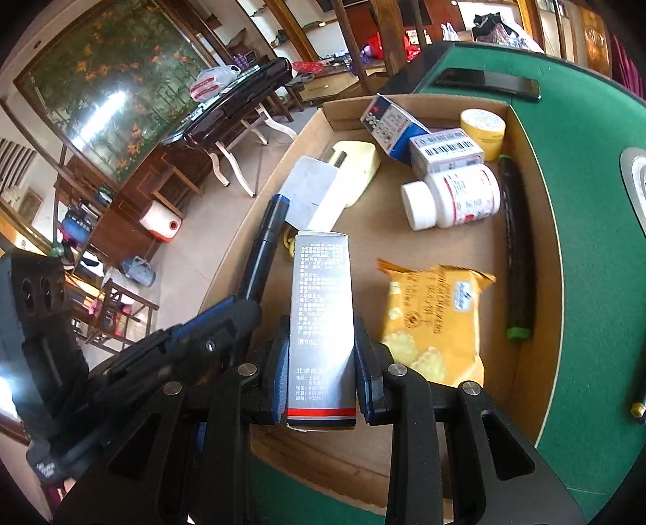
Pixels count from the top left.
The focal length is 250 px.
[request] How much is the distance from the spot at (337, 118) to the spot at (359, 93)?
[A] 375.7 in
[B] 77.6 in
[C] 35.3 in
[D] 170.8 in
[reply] [C]
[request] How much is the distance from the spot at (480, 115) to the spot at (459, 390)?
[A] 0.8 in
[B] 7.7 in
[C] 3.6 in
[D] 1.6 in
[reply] [B]
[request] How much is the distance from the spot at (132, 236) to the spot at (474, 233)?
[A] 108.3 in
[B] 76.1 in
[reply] [A]
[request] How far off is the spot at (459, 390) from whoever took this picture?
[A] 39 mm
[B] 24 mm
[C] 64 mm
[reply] [C]
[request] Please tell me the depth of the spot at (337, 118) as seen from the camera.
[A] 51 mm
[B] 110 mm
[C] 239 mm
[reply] [C]
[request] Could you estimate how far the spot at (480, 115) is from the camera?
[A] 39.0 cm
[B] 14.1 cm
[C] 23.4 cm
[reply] [B]
